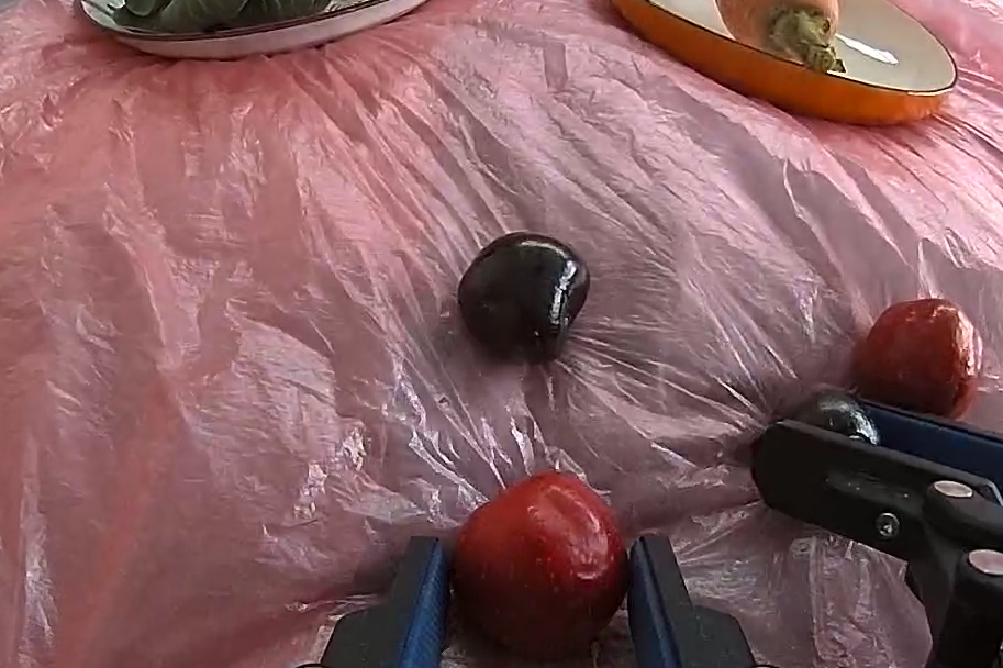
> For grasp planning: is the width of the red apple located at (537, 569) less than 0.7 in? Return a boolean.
False
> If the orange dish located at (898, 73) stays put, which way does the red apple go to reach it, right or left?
right
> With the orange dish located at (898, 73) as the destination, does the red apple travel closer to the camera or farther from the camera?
farther
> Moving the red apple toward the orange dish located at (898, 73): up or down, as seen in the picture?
up
